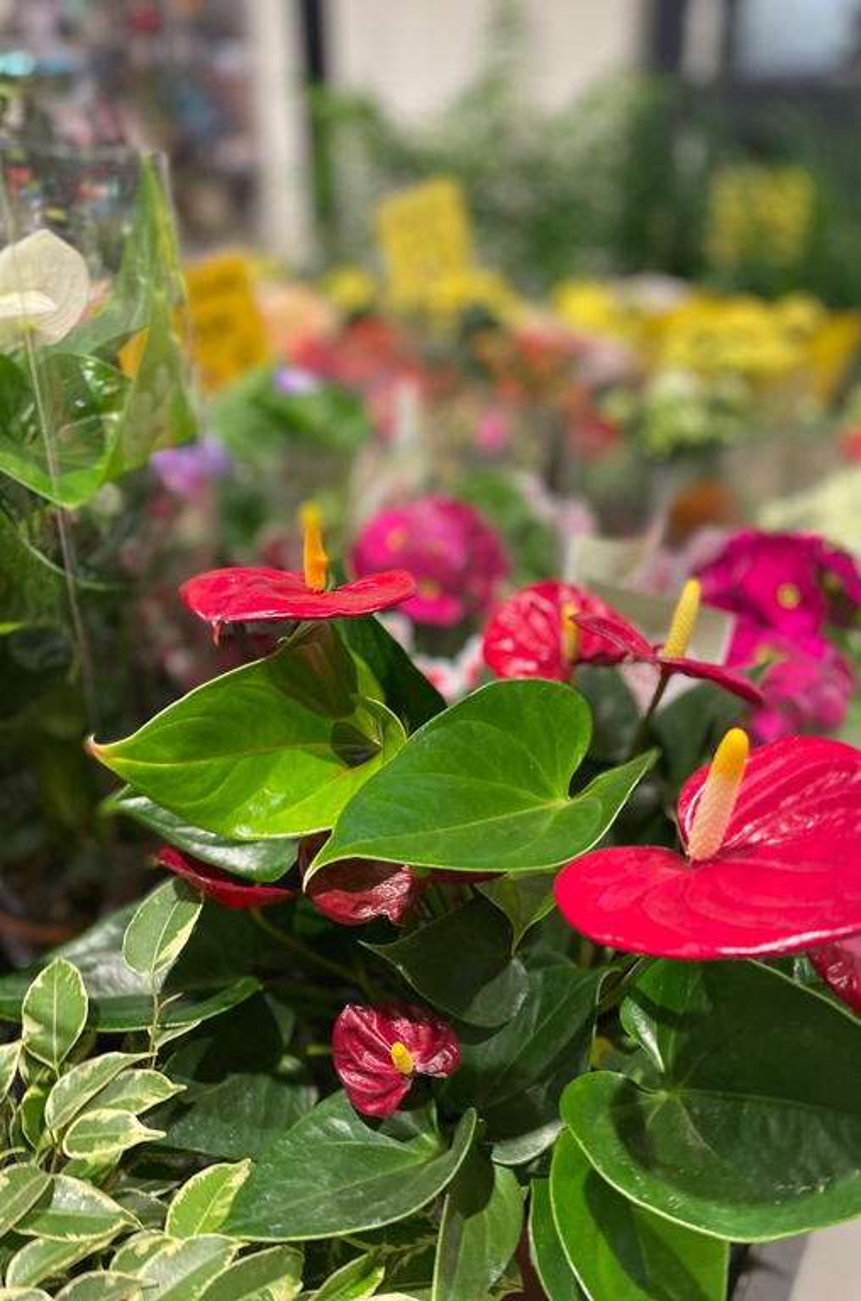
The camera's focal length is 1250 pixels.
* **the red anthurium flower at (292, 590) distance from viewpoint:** 52.1 centimeters
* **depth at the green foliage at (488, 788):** 49.8 centimeters
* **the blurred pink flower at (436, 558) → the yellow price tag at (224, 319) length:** 34.3 centimeters
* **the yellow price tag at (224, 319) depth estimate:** 109.2 centimeters
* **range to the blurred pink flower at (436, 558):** 90.6 centimeters
